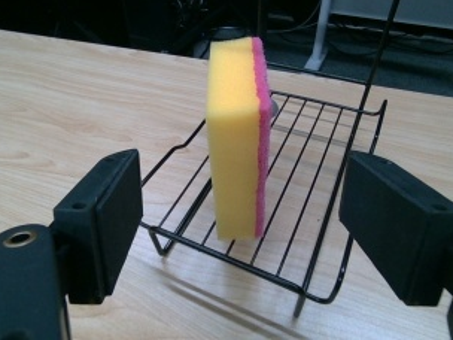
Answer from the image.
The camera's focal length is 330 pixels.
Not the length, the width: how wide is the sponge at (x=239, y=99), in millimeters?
Just about 29 mm.
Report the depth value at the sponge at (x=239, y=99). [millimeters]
Estimated at 148 mm.
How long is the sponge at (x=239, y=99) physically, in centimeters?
I'd guess 12.4 cm.
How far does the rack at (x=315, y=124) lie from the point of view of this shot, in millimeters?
Looks like 338 mm.
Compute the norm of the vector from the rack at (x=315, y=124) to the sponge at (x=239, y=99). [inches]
It's about 8.3 in.
